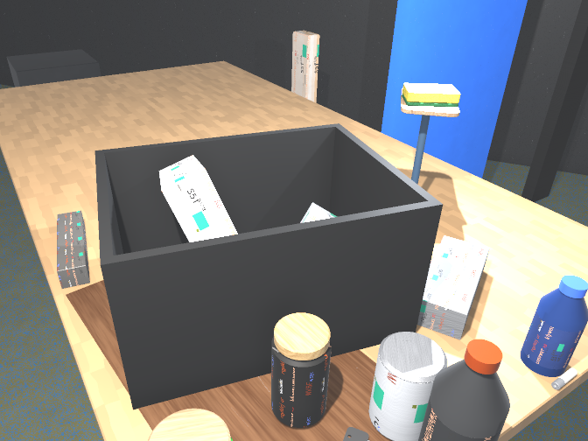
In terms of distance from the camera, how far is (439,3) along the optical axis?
4.802 ft

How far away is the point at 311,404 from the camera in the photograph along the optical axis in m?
0.55

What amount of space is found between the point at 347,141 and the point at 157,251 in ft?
1.32

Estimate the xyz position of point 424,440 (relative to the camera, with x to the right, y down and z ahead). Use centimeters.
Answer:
(13.3, 22.3, 49.1)

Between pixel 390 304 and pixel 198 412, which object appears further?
pixel 390 304

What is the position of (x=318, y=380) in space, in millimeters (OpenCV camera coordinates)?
(26, 176, 529)

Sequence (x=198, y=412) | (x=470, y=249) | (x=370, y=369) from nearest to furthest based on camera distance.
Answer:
(x=198, y=412) < (x=370, y=369) < (x=470, y=249)

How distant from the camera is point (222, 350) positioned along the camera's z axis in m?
0.59

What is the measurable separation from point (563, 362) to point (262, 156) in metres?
0.53

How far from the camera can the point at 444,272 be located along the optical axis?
2.491 feet

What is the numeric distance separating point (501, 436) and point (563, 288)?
194 mm

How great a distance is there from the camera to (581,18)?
6.531 feet

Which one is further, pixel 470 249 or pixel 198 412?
pixel 470 249

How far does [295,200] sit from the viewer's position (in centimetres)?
86.6

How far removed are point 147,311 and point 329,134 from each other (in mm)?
449

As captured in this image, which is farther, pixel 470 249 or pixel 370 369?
pixel 470 249

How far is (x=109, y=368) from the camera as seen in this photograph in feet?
2.09

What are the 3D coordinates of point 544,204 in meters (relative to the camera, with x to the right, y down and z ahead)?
(1.244, -0.081, 2.416)

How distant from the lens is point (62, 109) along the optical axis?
152.3cm

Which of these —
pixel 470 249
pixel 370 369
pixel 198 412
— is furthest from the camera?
pixel 470 249

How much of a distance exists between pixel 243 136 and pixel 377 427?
0.46 m

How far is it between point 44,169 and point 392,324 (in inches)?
36.26

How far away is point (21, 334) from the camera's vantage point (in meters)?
1.55
